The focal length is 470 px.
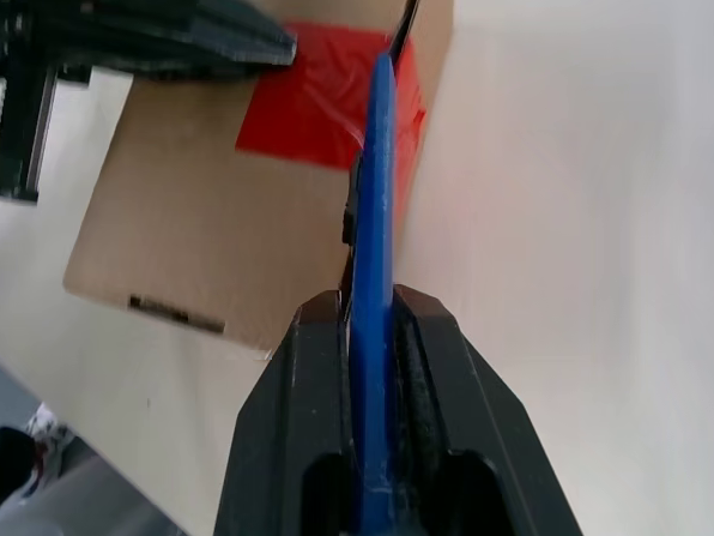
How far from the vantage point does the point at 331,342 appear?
0.071 metres

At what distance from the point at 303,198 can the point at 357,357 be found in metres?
0.068

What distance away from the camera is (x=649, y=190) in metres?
0.172

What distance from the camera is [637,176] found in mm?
174

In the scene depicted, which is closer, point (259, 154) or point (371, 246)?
point (371, 246)

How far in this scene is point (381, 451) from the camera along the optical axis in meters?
0.066

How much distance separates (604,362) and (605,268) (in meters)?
0.033

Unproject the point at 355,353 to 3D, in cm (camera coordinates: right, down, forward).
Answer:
(0.0, 1.3, 7.4)

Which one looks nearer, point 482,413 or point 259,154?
point 482,413

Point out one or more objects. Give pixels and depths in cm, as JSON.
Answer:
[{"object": "blue cutter", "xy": [373, 265], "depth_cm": 8.3}]

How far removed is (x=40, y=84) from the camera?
138 mm

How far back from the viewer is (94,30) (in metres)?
0.121

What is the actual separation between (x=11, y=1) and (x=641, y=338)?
8.35 inches

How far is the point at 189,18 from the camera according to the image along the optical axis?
12.1 centimetres

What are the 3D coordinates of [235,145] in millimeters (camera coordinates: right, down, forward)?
(-36, -36, 138)

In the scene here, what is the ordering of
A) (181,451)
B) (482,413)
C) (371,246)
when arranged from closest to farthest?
(482,413) < (371,246) < (181,451)

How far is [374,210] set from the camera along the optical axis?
9.0cm

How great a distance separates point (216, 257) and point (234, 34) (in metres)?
0.061
